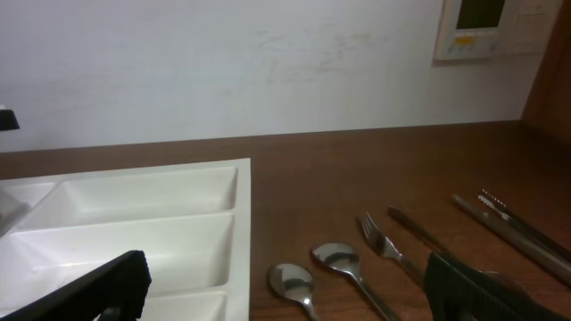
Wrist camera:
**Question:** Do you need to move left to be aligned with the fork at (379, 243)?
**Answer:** no

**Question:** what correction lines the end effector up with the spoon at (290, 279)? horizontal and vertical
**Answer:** The alignment correction needed for the spoon at (290, 279) in the gripper frame is 0.3 inches to the right and 6.4 inches down.

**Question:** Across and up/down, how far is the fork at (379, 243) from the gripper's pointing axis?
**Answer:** Aligning the claw with the fork at (379, 243) in the gripper's frame takes 4.3 inches to the right and 6.0 inches down.

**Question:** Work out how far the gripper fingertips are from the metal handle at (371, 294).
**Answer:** Right now, the metal handle at (371, 294) is 8.6 inches from the gripper tips.

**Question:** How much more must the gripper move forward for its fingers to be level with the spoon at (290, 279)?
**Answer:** The remaining forward travel before the fingers are even with the spoon at (290, 279) is 5.7 inches.

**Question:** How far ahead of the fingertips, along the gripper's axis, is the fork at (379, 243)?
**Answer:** In the pointing direction, the distance still to close between the jaws and the fork at (379, 243) is 7.4 inches.

